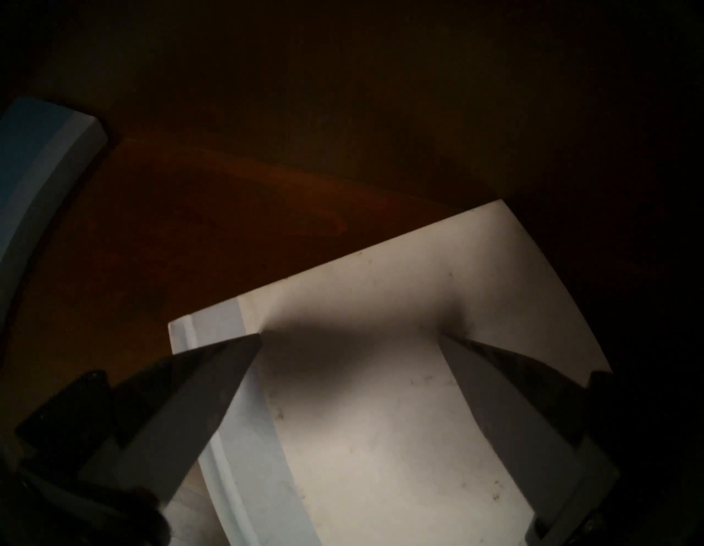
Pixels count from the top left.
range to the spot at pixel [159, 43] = 0.12 m
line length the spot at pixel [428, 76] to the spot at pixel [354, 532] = 0.19 m
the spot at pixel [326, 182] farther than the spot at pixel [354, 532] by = 0.09 m
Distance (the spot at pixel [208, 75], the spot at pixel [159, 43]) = 0.04 m
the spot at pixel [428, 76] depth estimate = 0.11 m
